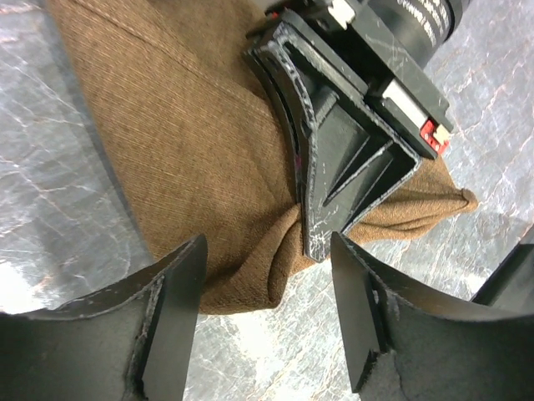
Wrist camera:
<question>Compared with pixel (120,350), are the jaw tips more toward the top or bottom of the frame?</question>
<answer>top</answer>
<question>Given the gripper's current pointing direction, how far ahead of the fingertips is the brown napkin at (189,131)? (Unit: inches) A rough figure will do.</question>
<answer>2 in</answer>
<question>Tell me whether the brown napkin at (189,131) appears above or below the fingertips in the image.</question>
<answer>above</answer>
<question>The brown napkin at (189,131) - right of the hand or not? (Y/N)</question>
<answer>N</answer>
